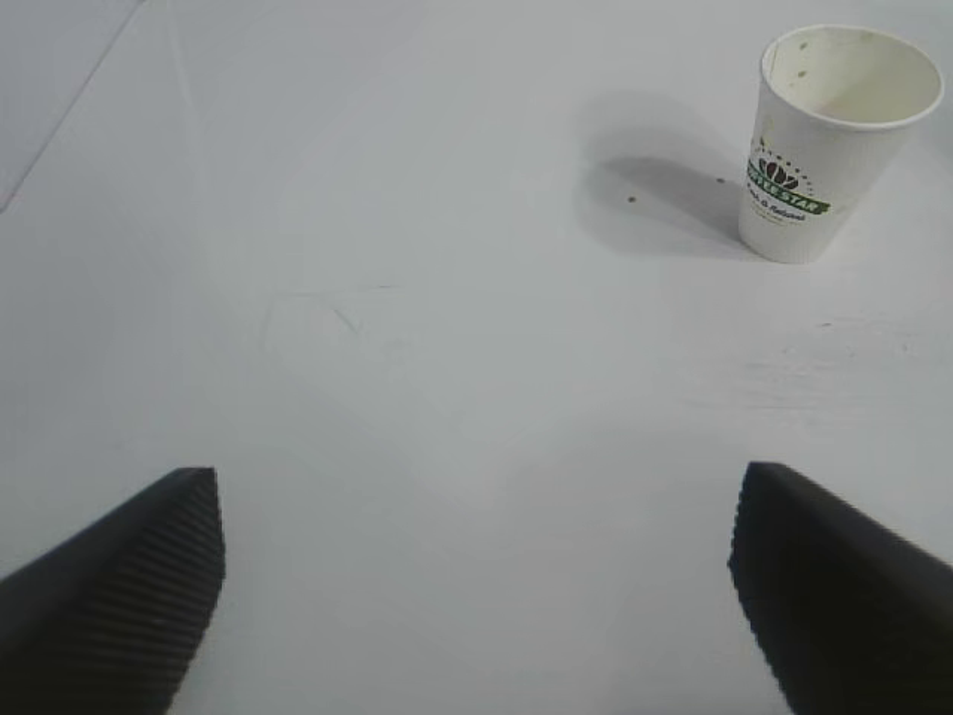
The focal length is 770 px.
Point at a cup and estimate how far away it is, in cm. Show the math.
Position in the image: (845, 90)
Endpoints: (761, 91), (874, 179)
Size in the image = sqrt((874 - 761)^2 + (179 - 91)^2) = 143 px
Physical size ≈ 7.4 cm
Distance from the camera = focal length * physical size / size in the image = 770 * 7.4 / 143 = 39.8 cm
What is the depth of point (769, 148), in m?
0.41
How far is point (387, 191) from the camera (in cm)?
50.8
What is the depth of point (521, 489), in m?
0.38
